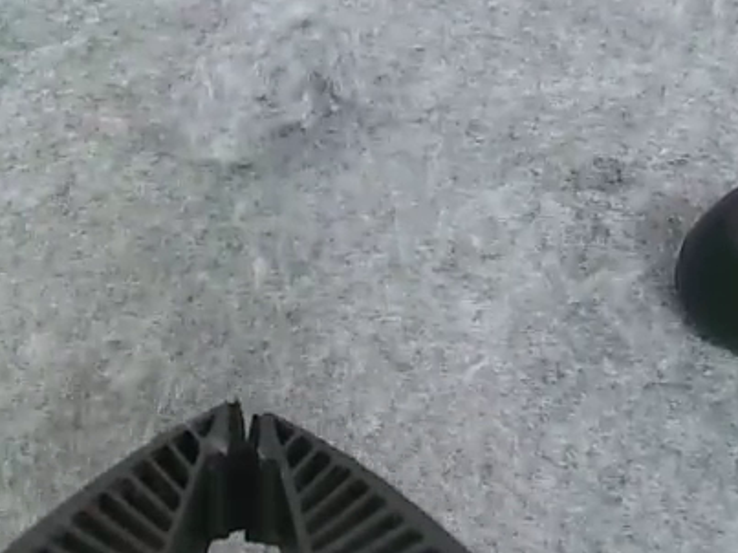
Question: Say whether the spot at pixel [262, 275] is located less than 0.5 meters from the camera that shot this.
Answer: yep

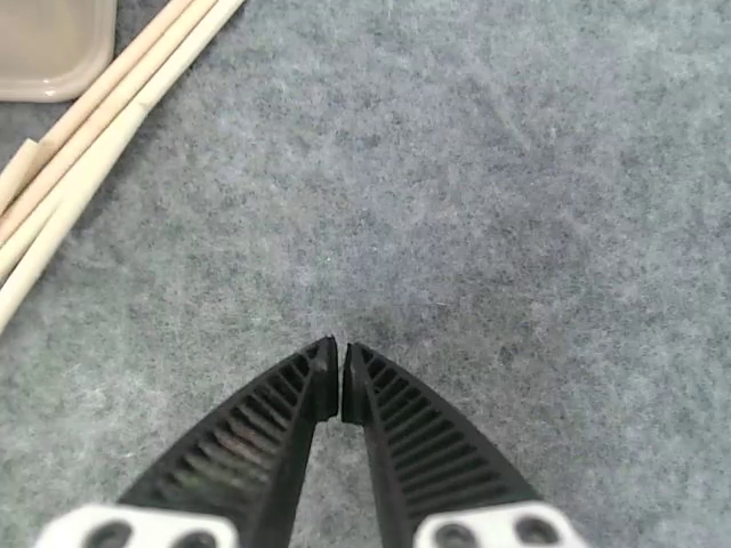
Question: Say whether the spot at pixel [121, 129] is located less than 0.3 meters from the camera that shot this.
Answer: yep

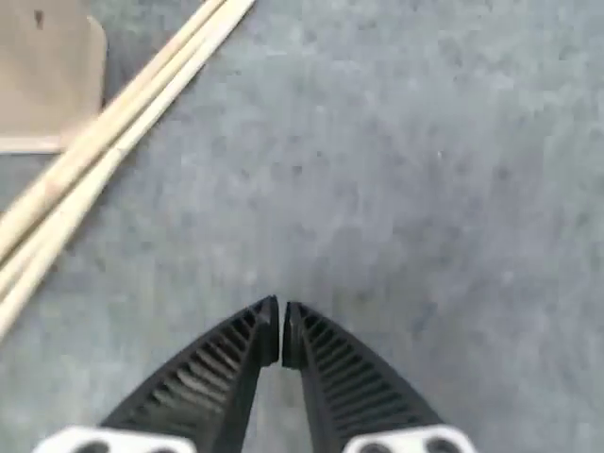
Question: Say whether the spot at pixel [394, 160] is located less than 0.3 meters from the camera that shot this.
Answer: yep

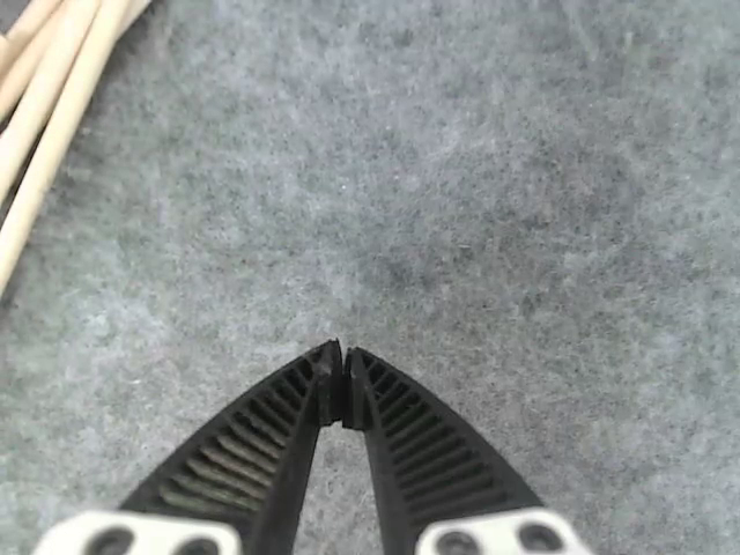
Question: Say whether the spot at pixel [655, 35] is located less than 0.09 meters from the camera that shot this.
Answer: nope

